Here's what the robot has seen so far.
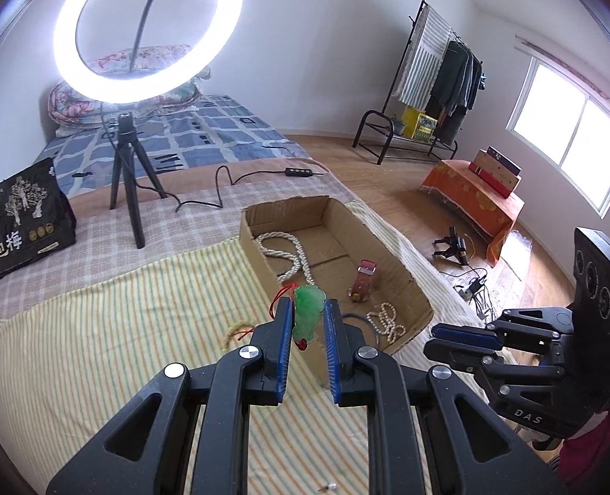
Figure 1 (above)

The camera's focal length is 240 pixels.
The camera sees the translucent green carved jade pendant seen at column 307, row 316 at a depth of 0.12 m.
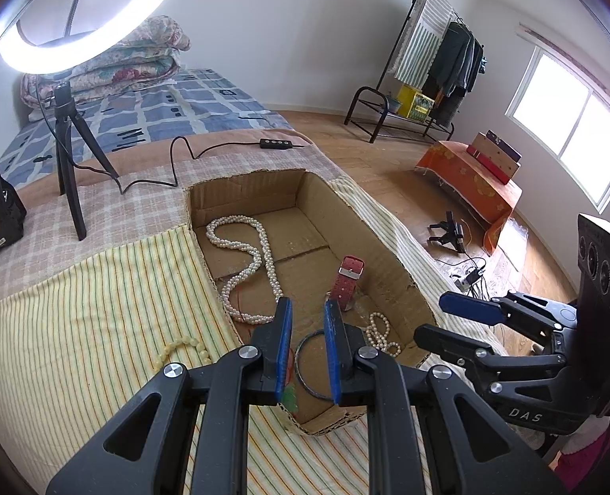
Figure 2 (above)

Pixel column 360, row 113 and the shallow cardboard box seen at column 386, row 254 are 2.15 m apart.
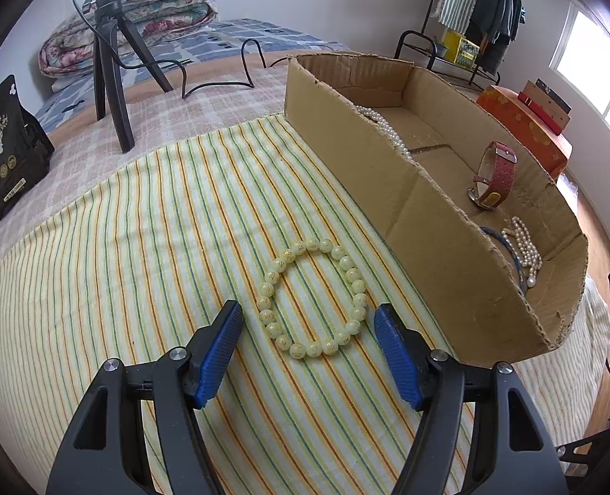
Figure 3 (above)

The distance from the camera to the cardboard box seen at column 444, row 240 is 0.09 m.
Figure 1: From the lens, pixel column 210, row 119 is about 0.84 m away.
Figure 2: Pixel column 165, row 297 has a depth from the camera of 0.21 m.
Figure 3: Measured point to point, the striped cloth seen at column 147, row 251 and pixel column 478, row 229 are 0.17 m apart.
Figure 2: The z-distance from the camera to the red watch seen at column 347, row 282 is 0.22 m.
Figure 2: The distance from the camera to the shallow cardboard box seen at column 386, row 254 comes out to 0.25 m.
